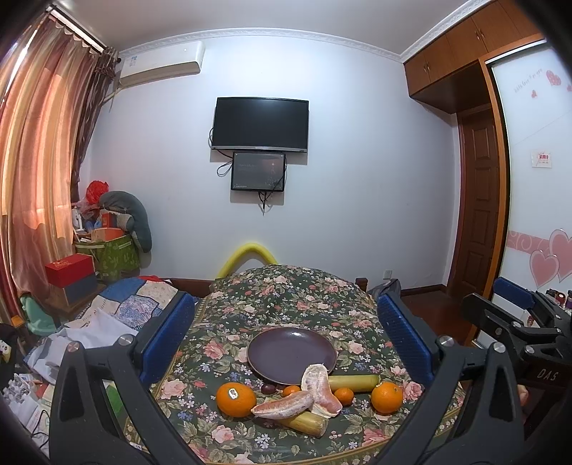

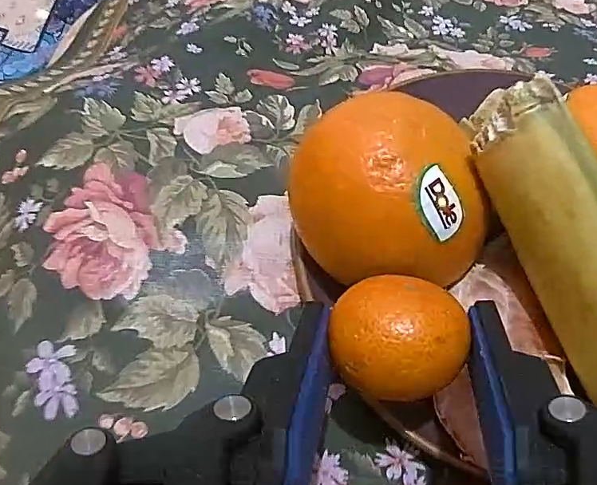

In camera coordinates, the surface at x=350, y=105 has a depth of 142 millimetres.
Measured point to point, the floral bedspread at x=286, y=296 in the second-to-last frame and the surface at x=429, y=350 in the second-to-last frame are 738 millimetres apart.
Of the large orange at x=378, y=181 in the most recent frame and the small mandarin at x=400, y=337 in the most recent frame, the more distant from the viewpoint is the large orange.
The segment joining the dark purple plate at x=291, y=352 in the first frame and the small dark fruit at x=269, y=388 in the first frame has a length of 133 millimetres.
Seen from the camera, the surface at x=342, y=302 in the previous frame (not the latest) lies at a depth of 722 millimetres.
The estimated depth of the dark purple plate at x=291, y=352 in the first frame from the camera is 448 millimetres.
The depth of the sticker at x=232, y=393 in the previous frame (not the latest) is 261 millimetres.
